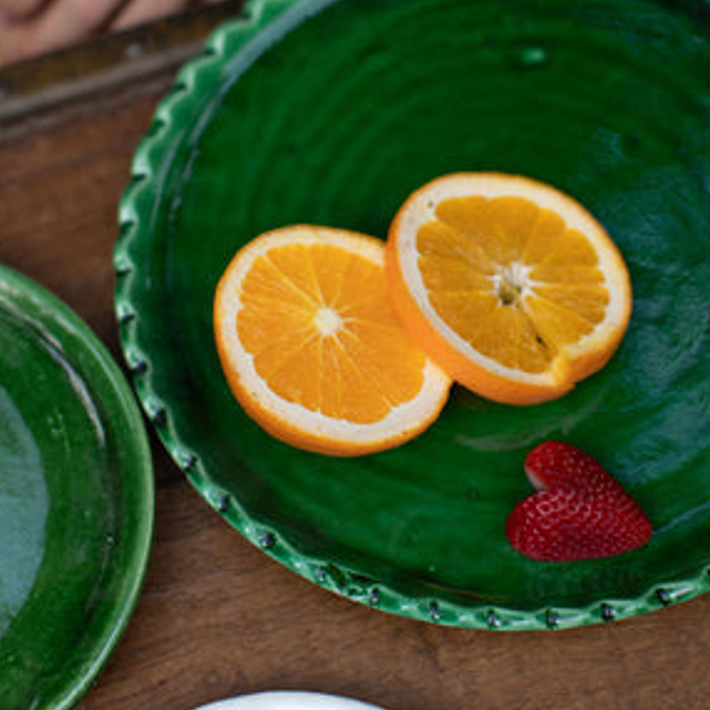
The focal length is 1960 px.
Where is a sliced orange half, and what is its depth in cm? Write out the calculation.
Location: (507, 284)
Edge pixels: (403, 207), (606, 358)
Size in the image = √((606 - 403)² + (358 - 207)²) = 253 px
Actual size ≈ 7.7 cm
Depth = focal length · actual size / size in the image = 1960 · 7.7 / 253 = 59.7 cm
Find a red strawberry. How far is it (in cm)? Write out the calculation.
Location: (574, 510)
Edge pixels: (525, 472), (649, 537)
Size in the image = √((649 - 525)² + (537 - 472)²) = 140 px
Actual size ≈ 4.0 cm
Depth = focal length · actual size / size in the image = 1960 · 4.0 / 140 = 56.0 cm
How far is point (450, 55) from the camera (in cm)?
66.9
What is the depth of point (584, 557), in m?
0.567
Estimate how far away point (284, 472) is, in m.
0.585
